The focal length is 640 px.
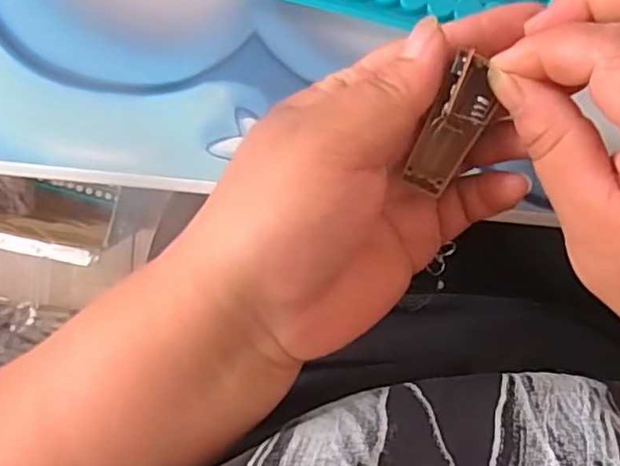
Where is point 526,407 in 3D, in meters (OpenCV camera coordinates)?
(0.077, 0.061, 0.218)

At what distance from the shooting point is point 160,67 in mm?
270

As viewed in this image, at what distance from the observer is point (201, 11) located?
0.868 ft

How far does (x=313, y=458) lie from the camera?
19.8cm

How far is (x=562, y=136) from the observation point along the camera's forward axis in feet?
0.605

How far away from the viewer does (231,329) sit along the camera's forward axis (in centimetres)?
19.7

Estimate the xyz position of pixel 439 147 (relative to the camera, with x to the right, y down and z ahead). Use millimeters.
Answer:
(46, -30, 215)

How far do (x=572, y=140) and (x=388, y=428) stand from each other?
0.107m

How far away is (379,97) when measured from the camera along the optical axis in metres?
0.189

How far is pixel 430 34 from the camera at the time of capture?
194 mm

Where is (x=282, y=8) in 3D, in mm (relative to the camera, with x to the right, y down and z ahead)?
(-10, -94, 262)

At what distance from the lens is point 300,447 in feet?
0.667

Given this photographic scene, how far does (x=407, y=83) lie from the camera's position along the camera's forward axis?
0.191 meters

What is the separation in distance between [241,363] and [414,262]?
0.242ft
